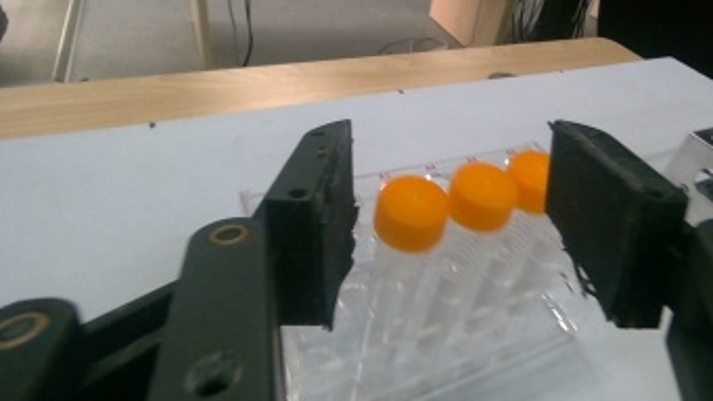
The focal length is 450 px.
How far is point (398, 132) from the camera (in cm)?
35.8
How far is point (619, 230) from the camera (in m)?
0.07
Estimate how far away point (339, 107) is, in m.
0.37
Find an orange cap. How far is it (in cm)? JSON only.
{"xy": [412, 201], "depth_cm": 12.6}
